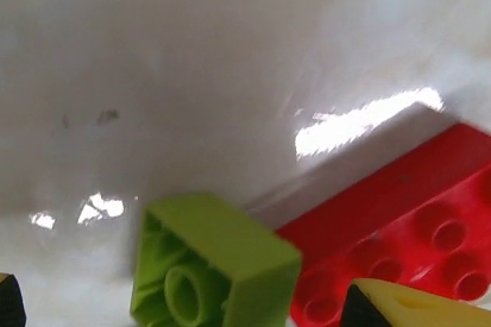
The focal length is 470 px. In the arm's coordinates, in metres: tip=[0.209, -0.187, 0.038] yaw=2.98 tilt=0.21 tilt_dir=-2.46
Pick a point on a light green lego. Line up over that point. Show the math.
Light green lego: at (215, 309)
Spot straight below the gripper: (175, 272)
Error right in the image ≈ 0.008 m
Error up in the image ≈ -0.004 m
Image right, in the arm's axes = (cos(yaw), sin(yaw)) = (cos(2.98), sin(2.98)) = (-0.987, 0.161)
Image up, in the arm's axes = (-sin(yaw), cos(yaw)) = (-0.161, -0.987)
Move = error right × image right + error up × image up = 0.008 × (-0.987, 0.161) + (-0.004) × (-0.161, -0.987) = (-0.007, 0.005) m
Goal = tip + move = (0.209, -0.187) + (-0.007, 0.005) = (0.202, -0.182) m
Length of the move = √((-0.007)² + 0.005²) = 0.009 m
Lined up before moving (within 0.02 m)? 0.009 < 0.02, so yes
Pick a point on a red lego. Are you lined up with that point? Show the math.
Red lego: at (423, 238)
Spot straight below the gripper: (175, 272)
Error right in the image ≈ 0.056 m
Error up in the image ≈ 0.007 m
Image right, in the arm's axes = (cos(yaw), sin(yaw)) = (cos(2.98), sin(2.98)) = (-0.987, 0.161)
Image up, in the arm's axes = (-sin(yaw), cos(yaw)) = (-0.161, -0.987)
Move = error right × image right + error up × image up = 0.056 × (-0.987, 0.161) + 0.007 × (-0.161, -0.987) = (-0.056, 0.002) m
Goal = tip + move = (0.209, -0.187) + (-0.056, 0.002) = (0.153, -0.185) m
Length of the move = √((-0.056)² + 0.002²) = 0.056 m
Lined up (within 0.02 m)? 0.056 ≥ 0.02, so no
